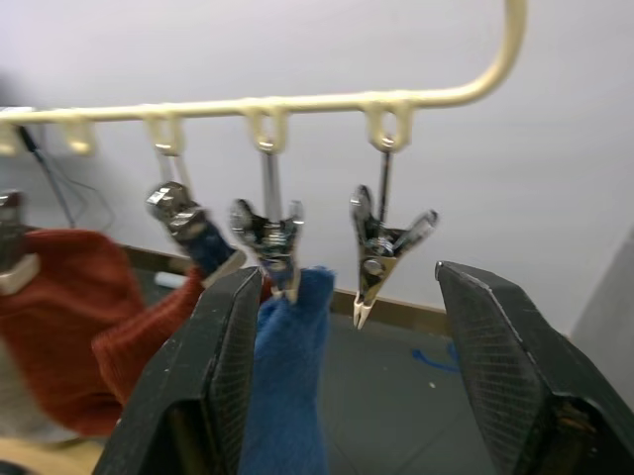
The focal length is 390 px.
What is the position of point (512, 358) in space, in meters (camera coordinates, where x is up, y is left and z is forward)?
(-0.022, -0.034, 0.068)

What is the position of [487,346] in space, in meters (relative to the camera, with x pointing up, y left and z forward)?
(-0.022, -0.034, 0.078)

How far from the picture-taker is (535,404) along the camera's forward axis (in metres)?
0.062

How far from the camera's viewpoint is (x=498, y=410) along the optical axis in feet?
0.237

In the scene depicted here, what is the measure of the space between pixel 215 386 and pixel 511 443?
0.175 feet

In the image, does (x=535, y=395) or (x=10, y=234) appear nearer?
(x=535, y=395)

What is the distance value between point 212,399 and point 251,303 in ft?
0.097

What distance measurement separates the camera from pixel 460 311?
93 millimetres

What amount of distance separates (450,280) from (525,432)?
0.135 ft

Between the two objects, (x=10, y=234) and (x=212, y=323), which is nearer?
(x=212, y=323)

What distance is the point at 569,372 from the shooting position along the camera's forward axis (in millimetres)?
62

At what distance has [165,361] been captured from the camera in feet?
0.214

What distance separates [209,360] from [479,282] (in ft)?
0.191

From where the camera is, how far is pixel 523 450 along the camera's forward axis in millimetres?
65

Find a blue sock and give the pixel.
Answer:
(288, 375)

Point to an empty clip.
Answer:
(382, 248)

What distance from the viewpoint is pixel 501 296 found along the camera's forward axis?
3.07 inches

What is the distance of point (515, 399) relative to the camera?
0.221 feet
